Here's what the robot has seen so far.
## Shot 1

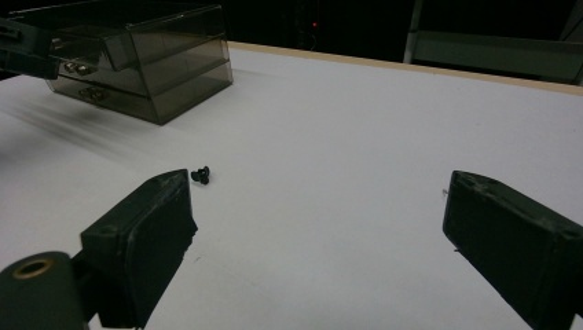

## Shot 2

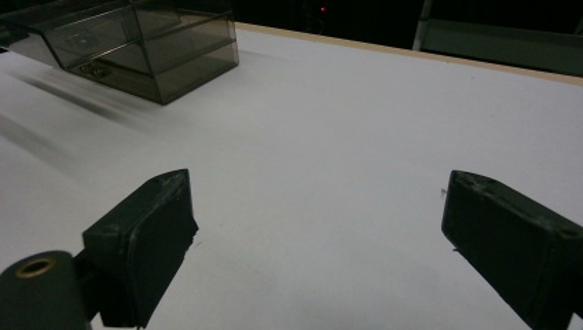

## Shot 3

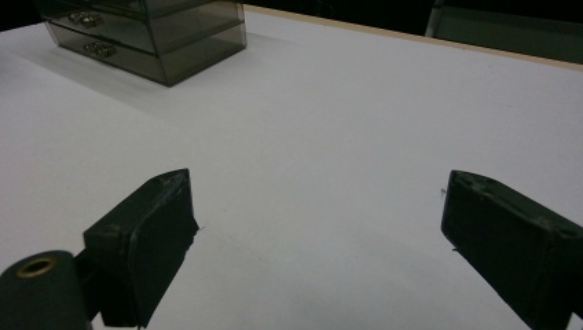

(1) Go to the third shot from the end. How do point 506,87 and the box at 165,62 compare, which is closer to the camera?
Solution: the box at 165,62
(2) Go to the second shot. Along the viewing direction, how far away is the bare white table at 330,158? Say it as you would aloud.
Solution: ten inches
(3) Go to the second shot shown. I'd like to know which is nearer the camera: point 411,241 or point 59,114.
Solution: point 411,241
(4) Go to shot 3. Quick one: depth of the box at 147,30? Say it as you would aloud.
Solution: eleven inches
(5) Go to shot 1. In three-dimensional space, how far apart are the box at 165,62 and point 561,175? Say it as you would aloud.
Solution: fifteen inches
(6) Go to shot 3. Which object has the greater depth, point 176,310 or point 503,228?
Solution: point 176,310
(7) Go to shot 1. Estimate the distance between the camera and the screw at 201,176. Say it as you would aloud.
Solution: ten inches
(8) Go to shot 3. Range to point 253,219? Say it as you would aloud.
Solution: seven inches
